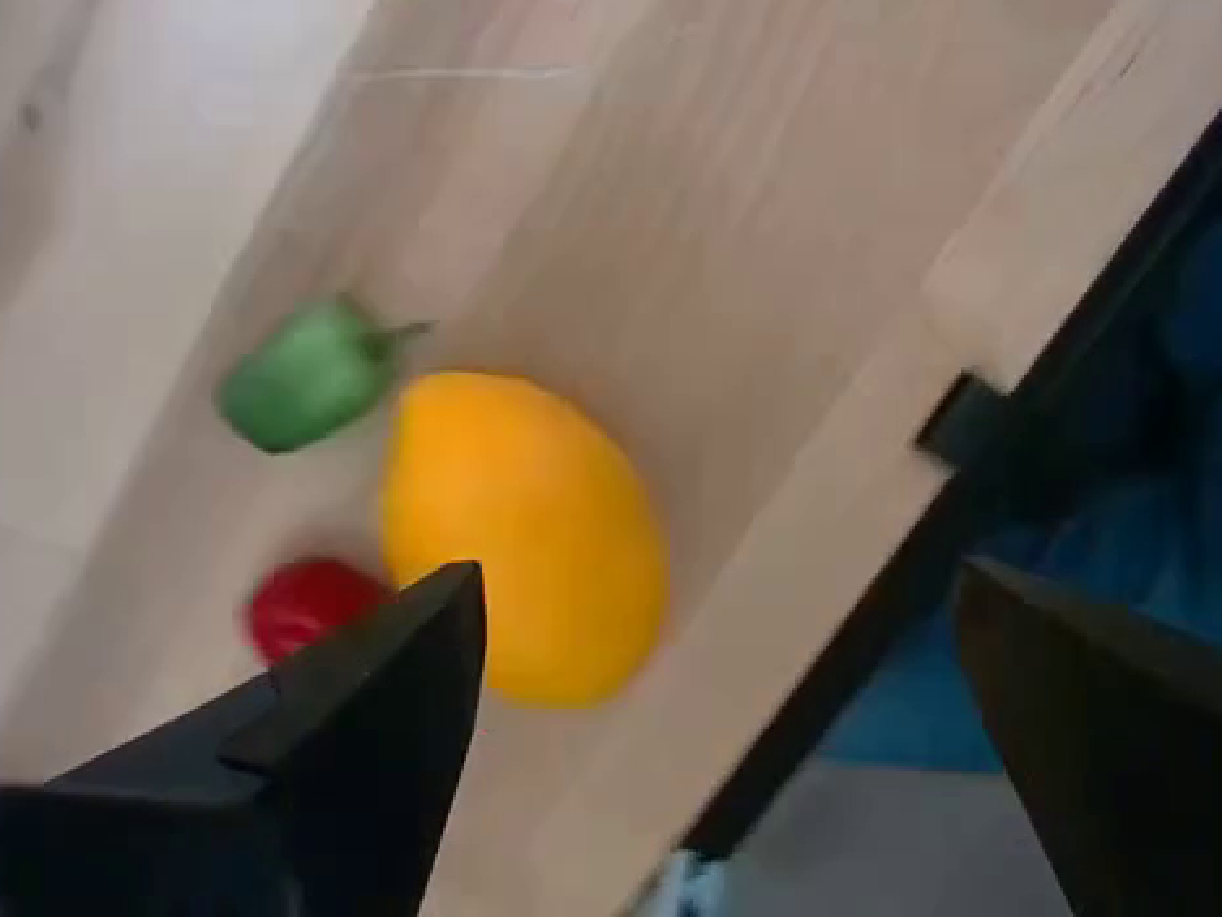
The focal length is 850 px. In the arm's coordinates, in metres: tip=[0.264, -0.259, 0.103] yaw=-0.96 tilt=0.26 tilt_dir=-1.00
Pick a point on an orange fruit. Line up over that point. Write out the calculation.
Orange fruit: pixel (519, 532)
Where the gripper would land: (608, 448)
Error right in the image: about -0.020 m
Error up in the image: about -0.009 m
Image right, in the arm's axes = (cos(yaw), sin(yaw)) = (cos(-0.96), sin(-0.96)) = (0.574, -0.819)
Image up, in the arm's axes = (-sin(yaw), cos(yaw)) = (0.819, 0.574)
Move = error right * image right + error up * image up = -0.020 * (0.574, -0.819) + (-0.009) * (0.819, 0.574) = (-0.019, 0.011) m
New position = tip + move = (0.264, -0.259) + (-0.019, 0.011) = (0.245, -0.248) m
Distance to move = sqrt((-0.019)^2 + 0.011^2) = 0.022 m
Lined up to begin with (within 0.02 m)? 0.022 >= 0.02, so no
